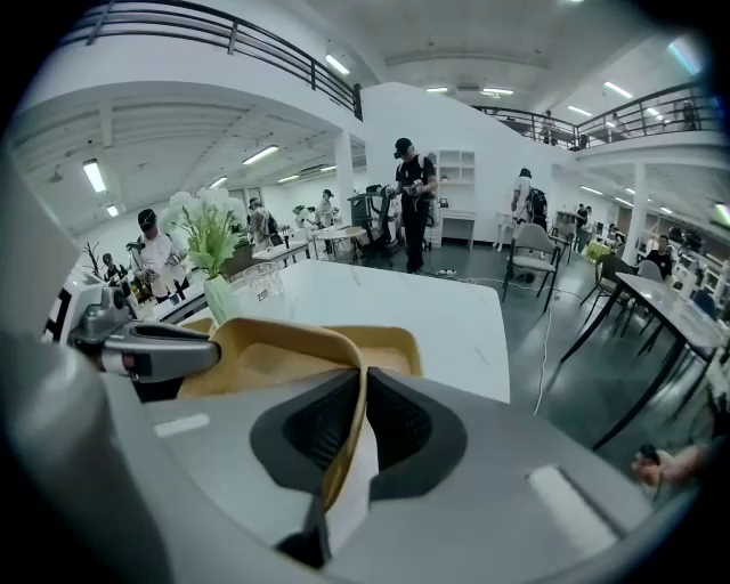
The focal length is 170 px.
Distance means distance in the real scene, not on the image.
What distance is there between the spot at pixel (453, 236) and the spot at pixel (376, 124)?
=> 293.4 centimetres
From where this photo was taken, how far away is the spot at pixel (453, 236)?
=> 328.4 centimetres
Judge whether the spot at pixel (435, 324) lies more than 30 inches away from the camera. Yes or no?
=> no
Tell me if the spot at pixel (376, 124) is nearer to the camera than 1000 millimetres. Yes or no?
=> no
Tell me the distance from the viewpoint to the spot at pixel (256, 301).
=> 27.9 centimetres
